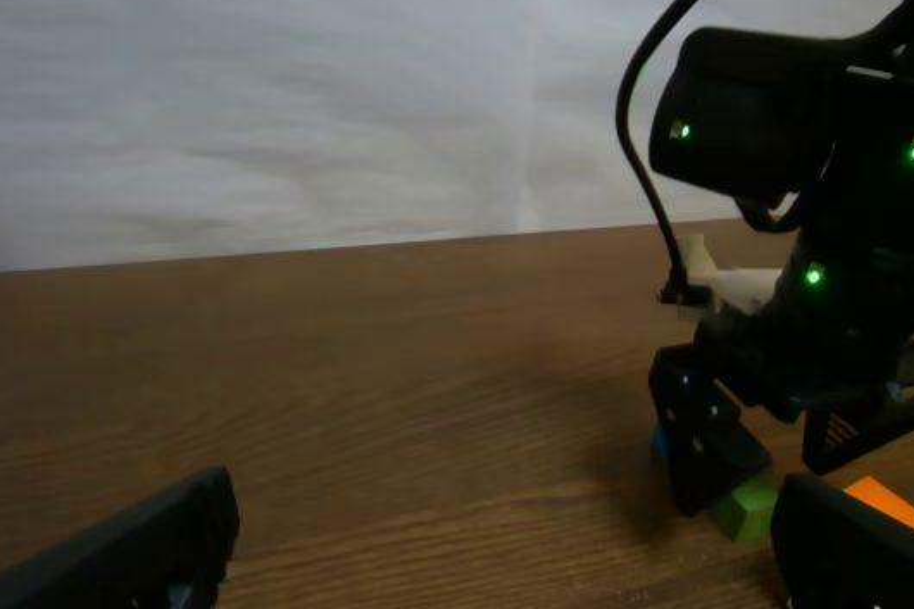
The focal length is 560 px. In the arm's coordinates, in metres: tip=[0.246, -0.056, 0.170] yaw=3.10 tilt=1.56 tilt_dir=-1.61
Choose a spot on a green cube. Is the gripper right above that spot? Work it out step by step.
Green cube: at (742, 511)
Where the gripper would land: below the image
Gap right in the image ≈ 0.133 m
Gap up in the image ≈ 0.158 m
Image right, in the arm's axes = (cos(yaw), sin(yaw)) = (cos(3.10), sin(3.10)) = (-0.999, 0.042)
Image up, in the arm's axes = (-sin(yaw), cos(yaw)) = (-0.042, -0.999)
Move = gap right × image right + gap up × image up = 0.133 × (-0.999, 0.042) + 0.158 × (-0.042, -0.999) = (-0.140, -0.152) m
Goal = tip + move = (0.246, -0.056) + (-0.140, -0.152) = (0.106, -0.208) m
Distance to move = √((-0.140)² + (-0.152)²) = 0.207 m
Lined up (within 0.02 m)? 0.207 ≥ 0.02, so no
